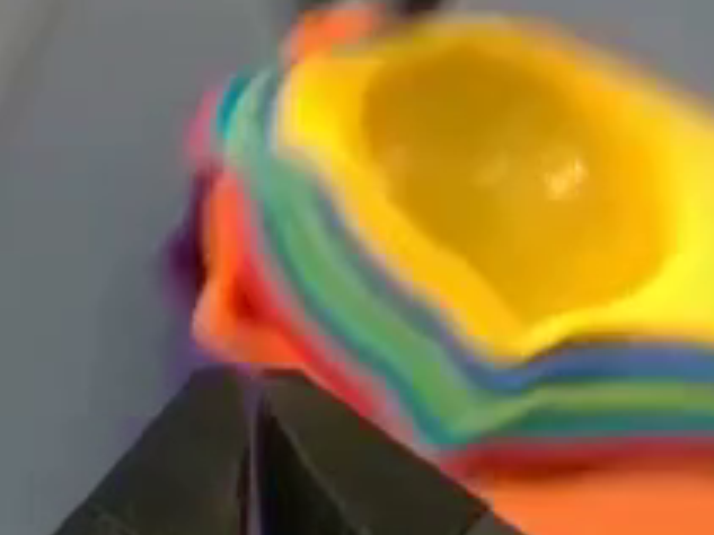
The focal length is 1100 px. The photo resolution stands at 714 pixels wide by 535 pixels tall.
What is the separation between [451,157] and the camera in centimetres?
18.0

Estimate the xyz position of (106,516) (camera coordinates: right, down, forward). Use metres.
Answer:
(-0.017, 0.017, 0.072)

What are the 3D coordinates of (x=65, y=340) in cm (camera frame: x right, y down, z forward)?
(-6.1, 1.5, 22.2)

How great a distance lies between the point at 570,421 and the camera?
0.520 ft

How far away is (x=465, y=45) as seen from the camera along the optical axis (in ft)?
0.58

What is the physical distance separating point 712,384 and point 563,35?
17.9cm

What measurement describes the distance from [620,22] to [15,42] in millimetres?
175

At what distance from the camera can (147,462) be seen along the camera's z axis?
8.1 centimetres

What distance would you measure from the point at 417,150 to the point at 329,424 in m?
0.09

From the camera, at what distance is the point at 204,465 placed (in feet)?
0.27

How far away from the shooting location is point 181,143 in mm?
255

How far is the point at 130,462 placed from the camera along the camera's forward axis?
3.22 inches

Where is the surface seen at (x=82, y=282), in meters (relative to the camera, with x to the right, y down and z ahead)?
(-0.059, 0.003, 0.229)

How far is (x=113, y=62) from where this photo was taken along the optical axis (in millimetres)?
261

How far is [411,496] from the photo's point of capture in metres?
0.08

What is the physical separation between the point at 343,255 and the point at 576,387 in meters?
0.04
